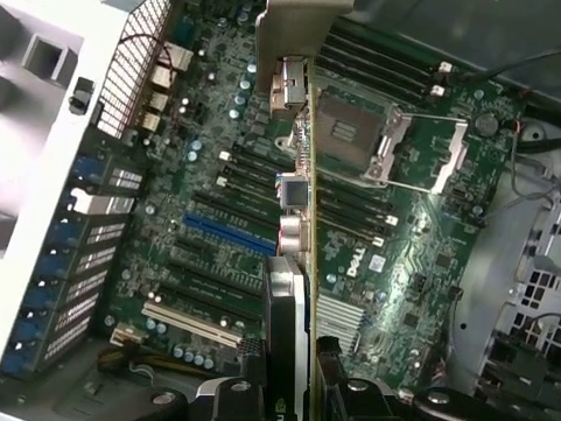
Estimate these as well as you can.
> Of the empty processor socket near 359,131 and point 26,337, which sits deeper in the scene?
The empty processor socket near 359,131.
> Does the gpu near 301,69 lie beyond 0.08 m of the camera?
Yes.
